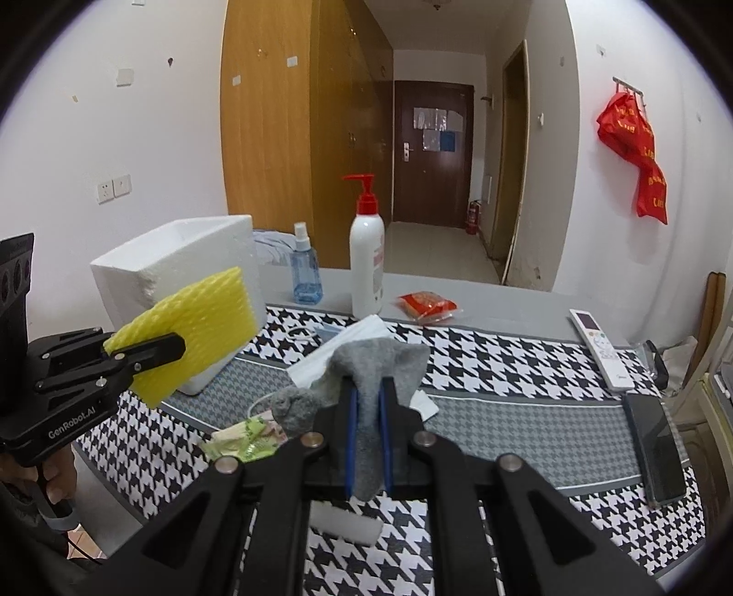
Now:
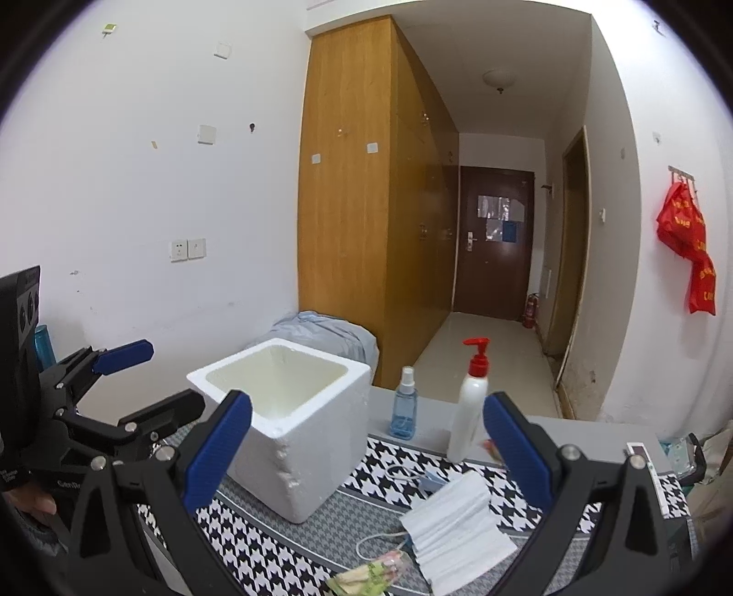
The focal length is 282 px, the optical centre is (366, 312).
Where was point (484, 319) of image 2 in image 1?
[425, 227]
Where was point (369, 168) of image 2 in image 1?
[289, 80]
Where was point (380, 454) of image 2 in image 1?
[283, 320]
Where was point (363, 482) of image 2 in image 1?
[262, 346]
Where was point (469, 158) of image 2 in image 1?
[404, 73]
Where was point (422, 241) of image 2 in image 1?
[351, 149]
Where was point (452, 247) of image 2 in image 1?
[387, 158]
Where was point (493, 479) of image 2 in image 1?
[406, 335]
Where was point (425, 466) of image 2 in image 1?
[329, 325]
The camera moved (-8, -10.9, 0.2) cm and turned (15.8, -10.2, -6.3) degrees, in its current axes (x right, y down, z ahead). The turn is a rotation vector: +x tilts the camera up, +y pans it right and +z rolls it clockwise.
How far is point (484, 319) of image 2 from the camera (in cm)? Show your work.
Same point in image 1: (425, 227)
Lens distortion: small
With the camera's turn undone = (425, 227) rotated by (-15.8, 10.2, 6.3) degrees = (482, 315)
Parallax in y = 315 - 319 = -4 px, too small to triangulate
Depth by eye ≈ 351.1 cm
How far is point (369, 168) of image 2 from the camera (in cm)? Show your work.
Same point in image 1: (289, 80)
Lens distortion: too large to triangulate
Depth by eye ≈ 134.2 cm
